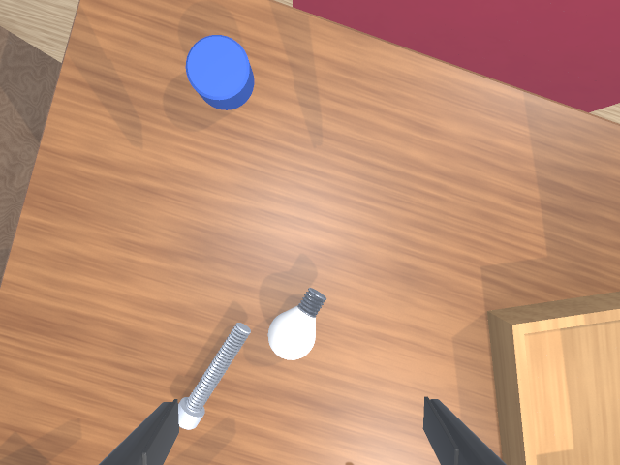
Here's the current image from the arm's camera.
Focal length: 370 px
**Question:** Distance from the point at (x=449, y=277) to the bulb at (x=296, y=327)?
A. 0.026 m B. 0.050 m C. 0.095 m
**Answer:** C

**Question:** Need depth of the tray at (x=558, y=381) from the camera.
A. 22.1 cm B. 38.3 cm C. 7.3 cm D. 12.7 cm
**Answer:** A

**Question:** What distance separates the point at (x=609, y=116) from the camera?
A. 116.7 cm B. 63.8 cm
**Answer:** A

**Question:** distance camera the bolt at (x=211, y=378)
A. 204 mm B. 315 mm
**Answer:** A

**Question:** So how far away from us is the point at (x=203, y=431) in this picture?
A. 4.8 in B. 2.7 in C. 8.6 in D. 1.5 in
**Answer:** C

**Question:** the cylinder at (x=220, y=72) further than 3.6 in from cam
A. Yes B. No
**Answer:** A

